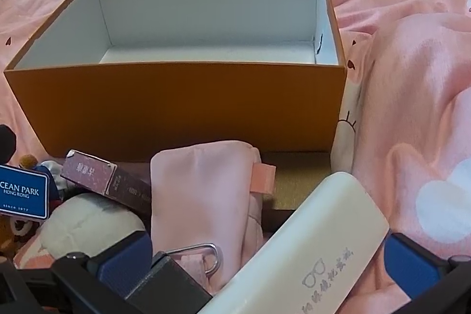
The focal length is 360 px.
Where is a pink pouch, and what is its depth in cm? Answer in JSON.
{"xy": [210, 189], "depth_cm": 26.8}
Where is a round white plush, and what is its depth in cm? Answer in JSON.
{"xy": [89, 223], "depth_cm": 23.1}
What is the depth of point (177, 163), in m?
0.279
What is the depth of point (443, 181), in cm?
24.7
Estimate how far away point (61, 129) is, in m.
0.295
